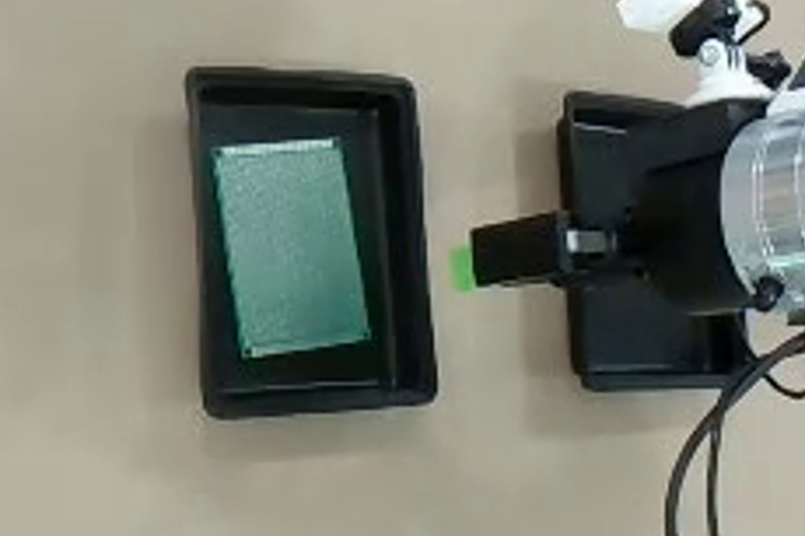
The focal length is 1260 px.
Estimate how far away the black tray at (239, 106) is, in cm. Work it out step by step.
Real size ≈ 12.9 cm
Edge pixels: (201, 245), (421, 235)
Apparent size = √((421 − 201)² + (245 − 235)²) = 220 px
Depth = focal length × real size / apparent size = 1260 × 12.9 / 220 = 73.9 cm
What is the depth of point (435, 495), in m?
0.751
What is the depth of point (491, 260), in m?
0.598
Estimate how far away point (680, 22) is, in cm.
54.3
